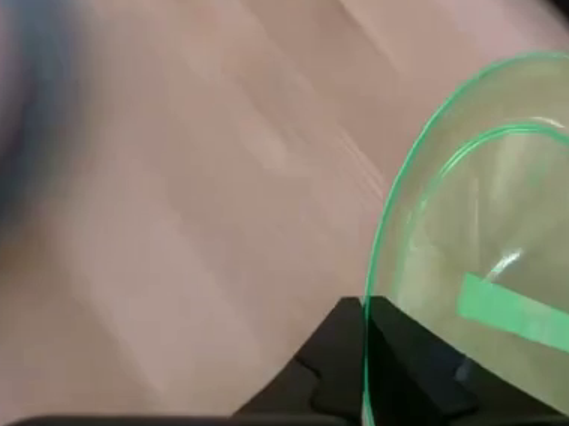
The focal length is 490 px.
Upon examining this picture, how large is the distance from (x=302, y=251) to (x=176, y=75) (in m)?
0.105

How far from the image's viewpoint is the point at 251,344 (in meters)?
0.197

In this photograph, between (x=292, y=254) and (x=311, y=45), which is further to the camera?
(x=311, y=45)

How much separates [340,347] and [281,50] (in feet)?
0.658

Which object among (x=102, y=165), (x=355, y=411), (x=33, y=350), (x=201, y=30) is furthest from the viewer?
(x=201, y=30)

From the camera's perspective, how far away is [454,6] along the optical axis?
269 mm

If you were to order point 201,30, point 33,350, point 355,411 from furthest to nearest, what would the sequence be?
point 201,30 > point 33,350 > point 355,411

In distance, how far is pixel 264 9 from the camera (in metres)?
0.257

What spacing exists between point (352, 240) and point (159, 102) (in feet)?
0.360

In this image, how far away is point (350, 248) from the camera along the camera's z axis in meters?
0.214

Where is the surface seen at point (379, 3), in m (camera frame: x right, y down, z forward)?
(0.052, -0.113, 0.265)

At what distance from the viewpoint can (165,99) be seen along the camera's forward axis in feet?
0.764

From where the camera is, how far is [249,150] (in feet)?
0.746

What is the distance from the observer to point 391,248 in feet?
0.699

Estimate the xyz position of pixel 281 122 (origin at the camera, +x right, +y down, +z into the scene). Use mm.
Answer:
(-1, -43, 234)

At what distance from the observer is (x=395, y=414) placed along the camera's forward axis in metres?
0.076

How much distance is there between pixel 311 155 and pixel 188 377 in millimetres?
111

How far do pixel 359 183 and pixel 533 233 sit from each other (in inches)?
3.28

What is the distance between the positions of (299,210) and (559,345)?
12.8 centimetres

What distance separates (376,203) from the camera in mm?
223

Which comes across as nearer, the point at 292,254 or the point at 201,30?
the point at 292,254

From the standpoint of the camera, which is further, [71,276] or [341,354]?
[71,276]

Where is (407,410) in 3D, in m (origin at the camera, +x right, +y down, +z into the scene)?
(0.018, 0.029, 0.070)
